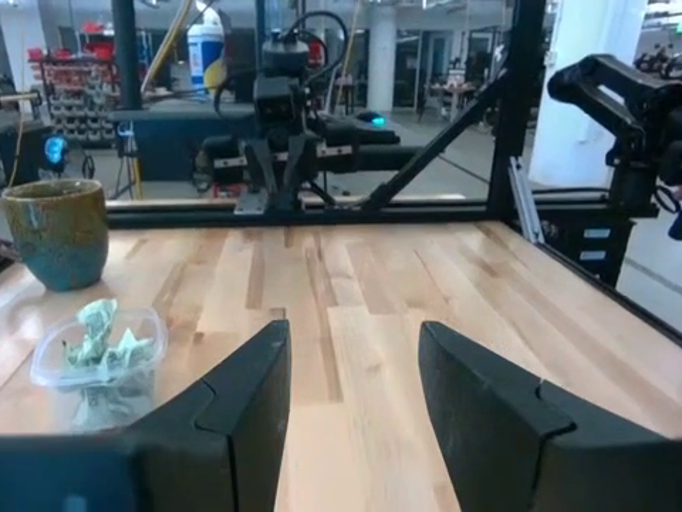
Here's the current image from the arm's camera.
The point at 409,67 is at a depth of 165.5 in.
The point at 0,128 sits 131.3 in from the camera.
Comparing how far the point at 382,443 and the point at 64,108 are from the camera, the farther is the point at 64,108.
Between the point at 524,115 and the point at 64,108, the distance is 169.8 in.
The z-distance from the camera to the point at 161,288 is 20.7 in.
